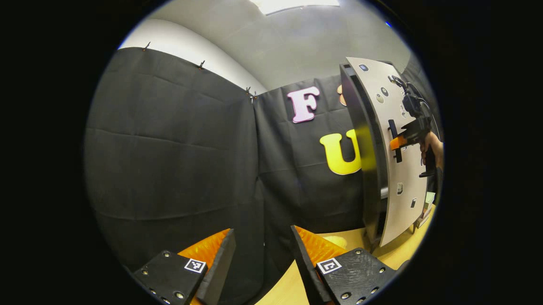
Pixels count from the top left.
**Question:** Tell which is farther away: the spot at pixel 355,152 or the spot at pixel 291,176. Reply in plain English.
**Answer:** Seen from the camera, of the spot at pixel 355,152 and the spot at pixel 291,176 the further one is the spot at pixel 291,176.

**Question:** Check the photo: how much farther is the spot at pixel 279,187 than the spot at pixel 131,164? Reply in plain English.
**Answer:** Behind the spot at pixel 131,164, at a greater camera distance, sits the spot at pixel 279,187, by 73.2 centimetres.

**Question:** The spot at pixel 291,220: less than 70 centimetres from camera? (Y/N)
**Answer:** N

**Question:** The spot at pixel 266,184: more than 270 centimetres from the lens or not? (Y/N)
**Answer:** N

**Question:** Give me the depth of the spot at pixel 278,158. Reply in plain English.
**Answer:** The camera is separated from the spot at pixel 278,158 by 118.9 centimetres.

